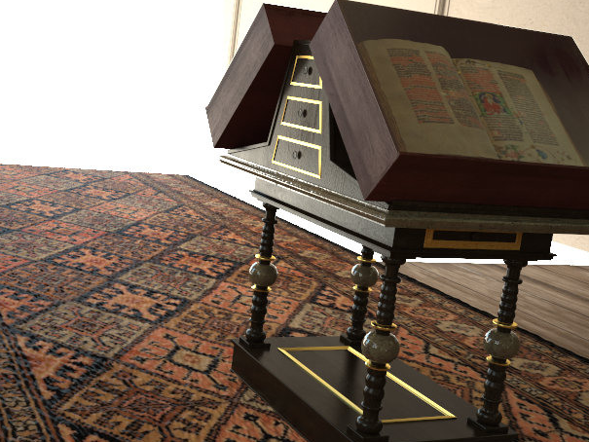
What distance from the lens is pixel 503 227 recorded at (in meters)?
3.45

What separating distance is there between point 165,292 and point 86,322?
1.00 m

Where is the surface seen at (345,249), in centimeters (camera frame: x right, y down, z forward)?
(49, 28, 856)

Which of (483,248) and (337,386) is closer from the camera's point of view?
(483,248)

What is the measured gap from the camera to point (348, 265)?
25.8 feet

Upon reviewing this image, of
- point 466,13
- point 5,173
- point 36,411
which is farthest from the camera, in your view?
point 466,13

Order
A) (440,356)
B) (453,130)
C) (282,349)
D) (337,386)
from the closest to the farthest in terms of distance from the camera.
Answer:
(453,130) < (337,386) < (282,349) < (440,356)

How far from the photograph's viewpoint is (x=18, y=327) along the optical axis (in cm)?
495

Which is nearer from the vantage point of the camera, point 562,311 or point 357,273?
point 357,273

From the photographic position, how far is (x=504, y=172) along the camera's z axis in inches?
129

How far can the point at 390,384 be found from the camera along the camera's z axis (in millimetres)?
4345

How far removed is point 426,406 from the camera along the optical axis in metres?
4.11

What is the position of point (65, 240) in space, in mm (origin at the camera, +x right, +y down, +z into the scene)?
(-1970, 172, 7328)

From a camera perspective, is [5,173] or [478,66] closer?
[478,66]

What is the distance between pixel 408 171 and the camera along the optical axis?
3115 mm

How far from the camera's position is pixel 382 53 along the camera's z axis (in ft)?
11.0

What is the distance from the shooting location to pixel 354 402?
4.03 metres

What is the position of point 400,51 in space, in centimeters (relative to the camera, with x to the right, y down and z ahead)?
(41, -67, 340)

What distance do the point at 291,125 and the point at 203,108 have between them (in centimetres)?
1775

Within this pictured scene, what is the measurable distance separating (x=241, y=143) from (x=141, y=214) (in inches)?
185

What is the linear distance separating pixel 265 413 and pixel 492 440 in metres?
1.06

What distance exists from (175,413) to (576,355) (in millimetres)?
3087

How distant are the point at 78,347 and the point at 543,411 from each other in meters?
2.57
